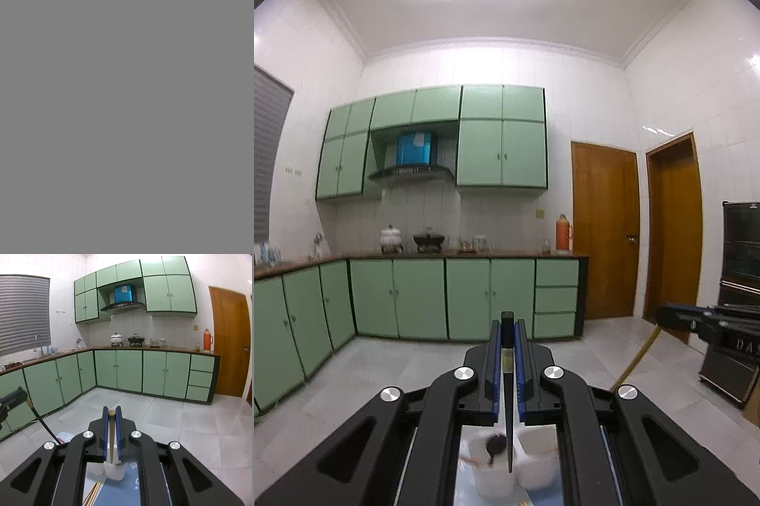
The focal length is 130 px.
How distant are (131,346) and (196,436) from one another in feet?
5.61

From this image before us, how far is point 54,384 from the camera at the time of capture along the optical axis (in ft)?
4.98

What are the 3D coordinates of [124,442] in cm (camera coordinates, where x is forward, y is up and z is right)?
(7.4, -4.0, 0.0)

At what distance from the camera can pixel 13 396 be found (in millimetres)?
121

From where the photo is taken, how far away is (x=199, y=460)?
815 millimetres

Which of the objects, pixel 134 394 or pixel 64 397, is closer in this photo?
pixel 64 397

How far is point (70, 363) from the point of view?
177.2 cm

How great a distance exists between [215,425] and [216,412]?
0.34m

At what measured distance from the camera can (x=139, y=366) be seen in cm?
198.2

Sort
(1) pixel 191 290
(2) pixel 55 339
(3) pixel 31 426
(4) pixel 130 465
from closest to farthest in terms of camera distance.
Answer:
(4) pixel 130 465, (3) pixel 31 426, (1) pixel 191 290, (2) pixel 55 339

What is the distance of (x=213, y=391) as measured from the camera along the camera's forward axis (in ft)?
5.12

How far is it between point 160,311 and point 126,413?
5.164 ft

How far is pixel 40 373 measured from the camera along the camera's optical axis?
1313mm

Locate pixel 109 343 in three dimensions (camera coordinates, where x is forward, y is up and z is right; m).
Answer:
(2.651, 0.798, -0.344)

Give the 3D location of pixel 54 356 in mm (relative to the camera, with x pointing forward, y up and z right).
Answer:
(1545, 347, -1013)

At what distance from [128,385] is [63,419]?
1203mm

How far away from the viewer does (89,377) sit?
7.357 feet

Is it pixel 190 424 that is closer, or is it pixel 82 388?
pixel 190 424

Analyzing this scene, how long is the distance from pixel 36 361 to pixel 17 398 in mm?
1484

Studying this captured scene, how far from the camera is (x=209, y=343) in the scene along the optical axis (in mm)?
1521

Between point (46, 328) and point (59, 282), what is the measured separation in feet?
3.63

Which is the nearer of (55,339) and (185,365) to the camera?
(185,365)

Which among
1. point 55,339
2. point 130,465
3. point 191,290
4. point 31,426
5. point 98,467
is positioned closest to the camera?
point 98,467
